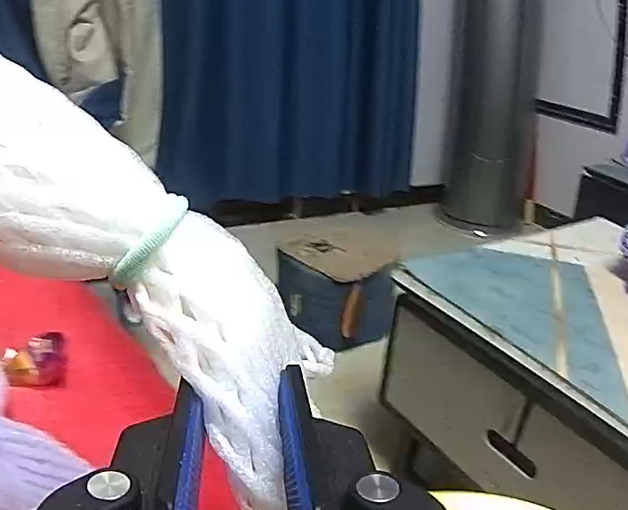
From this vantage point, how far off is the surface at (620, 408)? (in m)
About 0.558 metres.

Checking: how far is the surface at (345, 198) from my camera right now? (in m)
About 2.387 metres.

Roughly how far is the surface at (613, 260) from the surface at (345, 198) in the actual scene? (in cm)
About 150.9 centimetres.

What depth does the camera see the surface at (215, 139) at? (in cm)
About 198.0 centimetres.

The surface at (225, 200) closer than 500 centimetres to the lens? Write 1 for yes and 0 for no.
1

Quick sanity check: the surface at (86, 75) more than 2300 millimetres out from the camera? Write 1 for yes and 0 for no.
0

